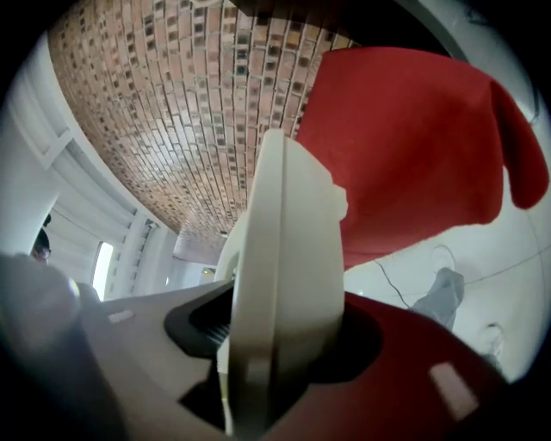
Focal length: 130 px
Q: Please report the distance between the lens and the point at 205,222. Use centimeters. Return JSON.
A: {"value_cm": 162.6}
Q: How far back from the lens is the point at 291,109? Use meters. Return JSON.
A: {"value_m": 0.508}
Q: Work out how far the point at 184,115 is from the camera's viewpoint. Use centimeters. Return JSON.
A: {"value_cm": 52.3}
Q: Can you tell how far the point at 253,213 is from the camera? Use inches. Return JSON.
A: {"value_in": 2.9}
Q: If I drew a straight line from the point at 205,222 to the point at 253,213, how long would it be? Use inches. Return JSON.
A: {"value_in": 71.3}
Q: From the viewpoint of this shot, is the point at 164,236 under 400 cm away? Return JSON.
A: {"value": true}
